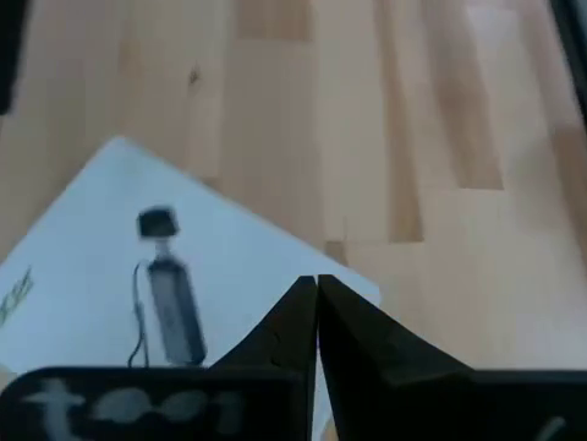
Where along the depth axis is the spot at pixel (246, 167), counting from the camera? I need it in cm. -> 16.8
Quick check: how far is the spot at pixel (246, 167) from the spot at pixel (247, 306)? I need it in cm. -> 5.8
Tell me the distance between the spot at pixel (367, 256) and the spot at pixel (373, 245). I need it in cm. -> 0.6
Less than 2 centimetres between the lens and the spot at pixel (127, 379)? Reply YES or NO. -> NO
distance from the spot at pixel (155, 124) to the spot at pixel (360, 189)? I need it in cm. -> 9.2
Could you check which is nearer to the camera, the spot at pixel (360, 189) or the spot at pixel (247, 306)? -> spot at pixel (247, 306)
